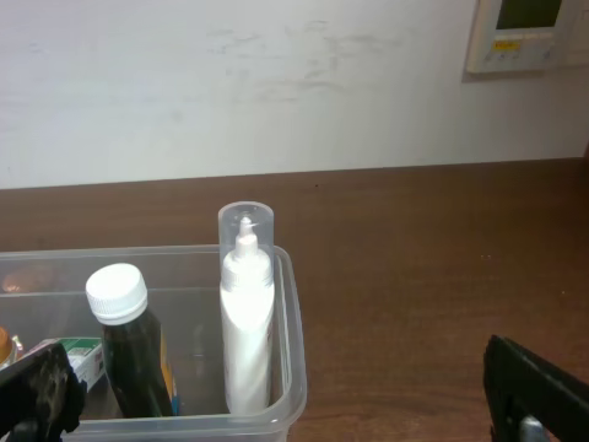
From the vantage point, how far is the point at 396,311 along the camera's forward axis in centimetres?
35.8

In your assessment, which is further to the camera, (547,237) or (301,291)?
(547,237)

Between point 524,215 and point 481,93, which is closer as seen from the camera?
point 524,215

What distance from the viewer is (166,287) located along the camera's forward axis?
271mm

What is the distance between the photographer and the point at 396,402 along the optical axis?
280 millimetres

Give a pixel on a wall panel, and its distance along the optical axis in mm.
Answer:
(541, 30), 567 mm

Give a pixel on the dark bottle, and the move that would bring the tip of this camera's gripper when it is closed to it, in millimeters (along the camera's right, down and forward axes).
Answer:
(128,338), offset (-76, 25, 100)

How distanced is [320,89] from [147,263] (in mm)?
405

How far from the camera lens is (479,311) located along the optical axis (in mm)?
361

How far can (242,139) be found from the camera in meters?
0.60

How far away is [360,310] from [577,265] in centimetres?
23.7

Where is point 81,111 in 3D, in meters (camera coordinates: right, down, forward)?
(-0.308, -0.159, 0.549)

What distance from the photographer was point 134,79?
53.9 centimetres

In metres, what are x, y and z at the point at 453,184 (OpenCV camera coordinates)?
(0.226, -0.052, 0.589)

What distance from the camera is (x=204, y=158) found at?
0.61m

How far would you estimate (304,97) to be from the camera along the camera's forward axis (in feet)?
1.90

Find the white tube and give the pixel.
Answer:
(246, 312)

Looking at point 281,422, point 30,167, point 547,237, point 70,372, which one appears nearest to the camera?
point 70,372

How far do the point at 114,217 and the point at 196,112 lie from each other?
193 mm

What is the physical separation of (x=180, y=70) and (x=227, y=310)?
1.432 feet
